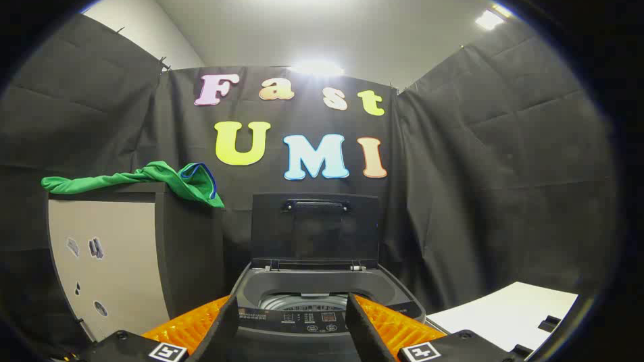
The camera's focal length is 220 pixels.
Does the washing machine lid or the green garment sit farther from the camera? Answer: The washing machine lid
Estimate the camera's range to the cabinet. Round it. Answer: 26 centimeters
I'd like the real length of the washing machine lid, please. Round it. Answer: 34 centimeters
